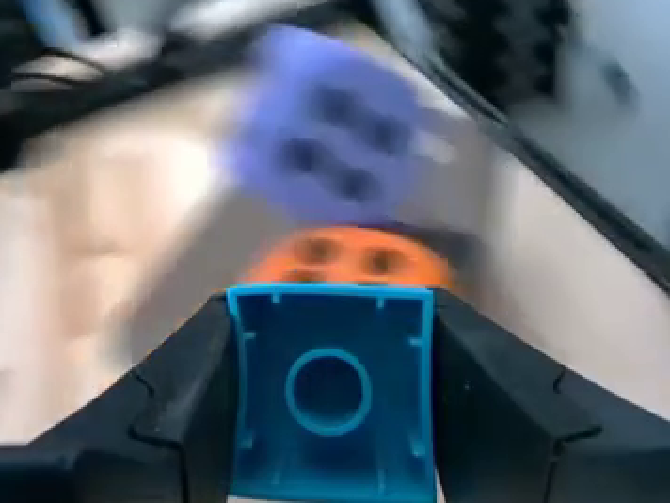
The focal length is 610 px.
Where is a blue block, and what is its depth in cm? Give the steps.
Position in the image: (335, 438)
Endpoints: (330, 285), (334, 502)
Size in pixels = √((334 − 330)² + (502 − 285)²) = 217 px
True size ≈ 3.1 cm
Depth = focal length × true size ÷ size in pixels = 610 × 3.1 ÷ 217 = 8.7 cm
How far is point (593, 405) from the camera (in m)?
0.07
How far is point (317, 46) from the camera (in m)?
0.27
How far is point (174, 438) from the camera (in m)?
0.06
